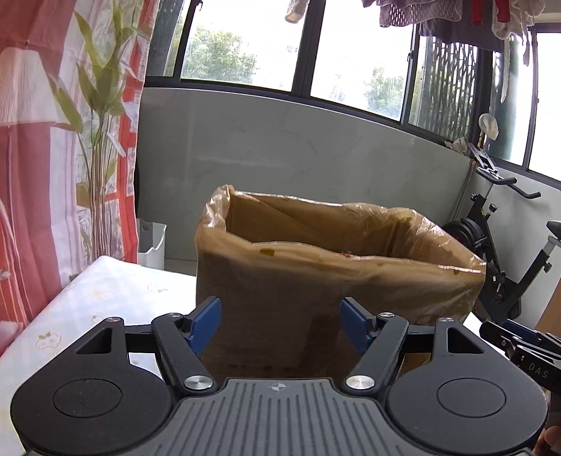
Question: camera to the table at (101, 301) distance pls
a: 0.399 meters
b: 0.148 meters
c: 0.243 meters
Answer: a

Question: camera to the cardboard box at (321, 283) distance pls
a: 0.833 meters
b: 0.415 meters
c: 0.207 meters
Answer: c

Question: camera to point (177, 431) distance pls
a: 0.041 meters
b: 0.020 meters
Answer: a

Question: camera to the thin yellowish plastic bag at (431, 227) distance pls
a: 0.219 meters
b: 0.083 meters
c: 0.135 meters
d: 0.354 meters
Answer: d

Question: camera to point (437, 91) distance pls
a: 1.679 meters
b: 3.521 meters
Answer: a

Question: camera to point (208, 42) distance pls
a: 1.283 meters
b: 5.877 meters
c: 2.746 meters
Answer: a

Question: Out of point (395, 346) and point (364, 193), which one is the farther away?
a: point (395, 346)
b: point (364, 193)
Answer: b

